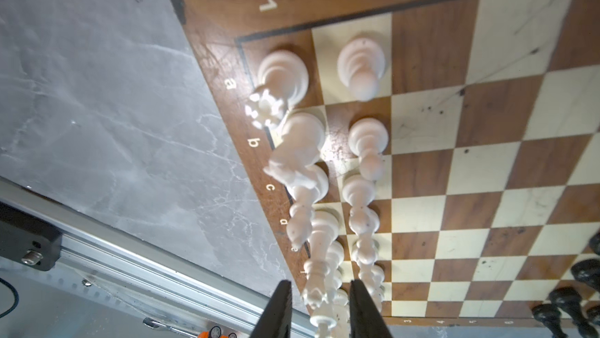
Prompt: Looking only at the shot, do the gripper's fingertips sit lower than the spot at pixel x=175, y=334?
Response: No.

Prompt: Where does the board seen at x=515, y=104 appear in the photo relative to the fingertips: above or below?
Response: Above.

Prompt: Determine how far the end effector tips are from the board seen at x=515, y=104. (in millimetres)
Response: Approximately 101 mm.

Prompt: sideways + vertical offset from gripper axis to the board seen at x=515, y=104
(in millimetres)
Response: Right: 73 mm, up: 66 mm.

